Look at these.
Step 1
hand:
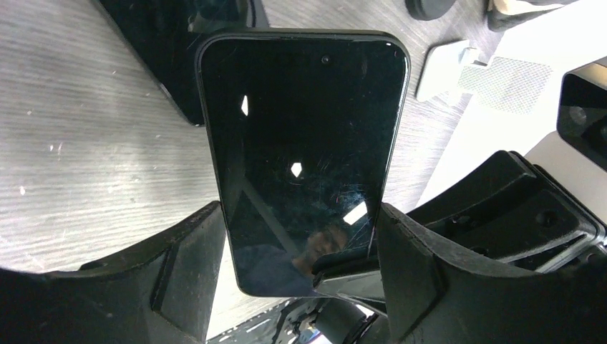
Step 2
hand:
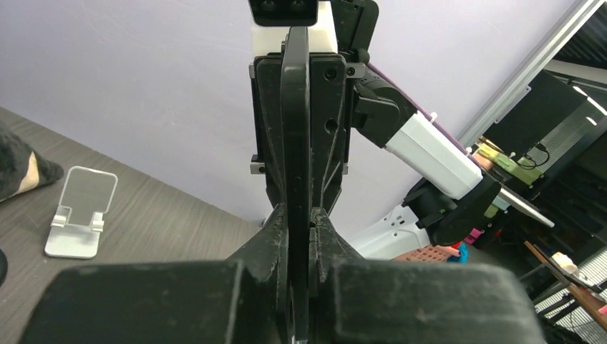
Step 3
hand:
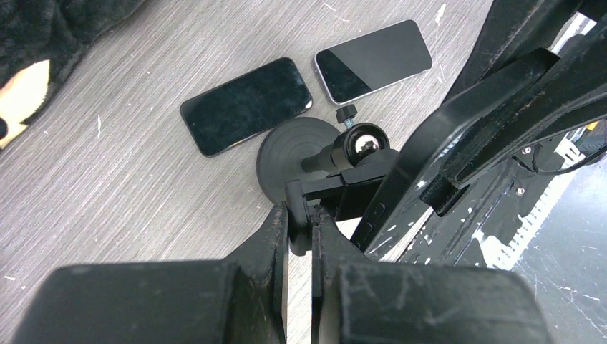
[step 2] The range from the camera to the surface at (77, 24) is 23.7 inches.
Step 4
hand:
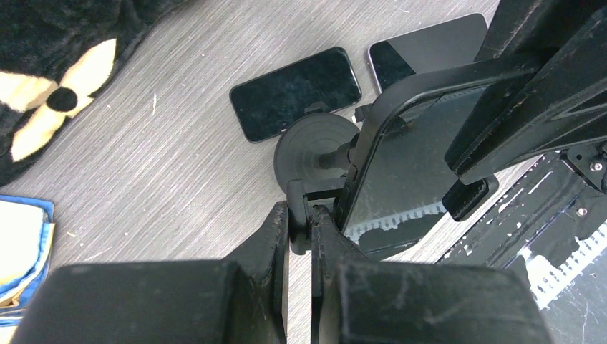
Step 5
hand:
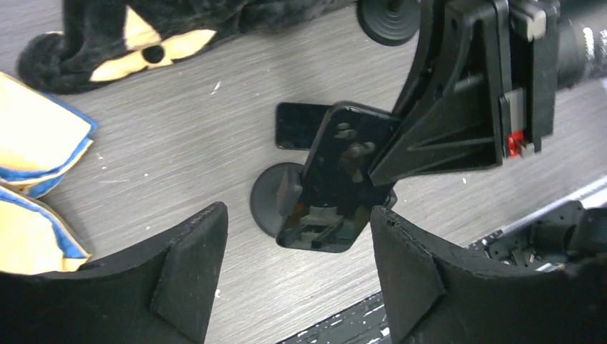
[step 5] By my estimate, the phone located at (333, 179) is 8.7 inches from the camera.
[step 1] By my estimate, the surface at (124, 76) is 5.6 inches from the camera.
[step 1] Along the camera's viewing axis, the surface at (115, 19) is 4.9 inches out.
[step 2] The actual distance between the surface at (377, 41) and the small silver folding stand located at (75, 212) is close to 24.5 inches.
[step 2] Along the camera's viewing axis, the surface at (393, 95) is 12.0 inches out.
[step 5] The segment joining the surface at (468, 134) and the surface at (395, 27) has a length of 15.5 inches.
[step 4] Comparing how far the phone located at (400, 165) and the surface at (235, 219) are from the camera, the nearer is the phone located at (400, 165).
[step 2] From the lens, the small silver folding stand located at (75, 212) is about 18.8 inches away.
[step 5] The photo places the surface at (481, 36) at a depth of 5.4 inches.
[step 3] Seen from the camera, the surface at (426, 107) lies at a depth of 15.8 inches.
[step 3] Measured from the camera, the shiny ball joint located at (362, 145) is 6.7 inches away.
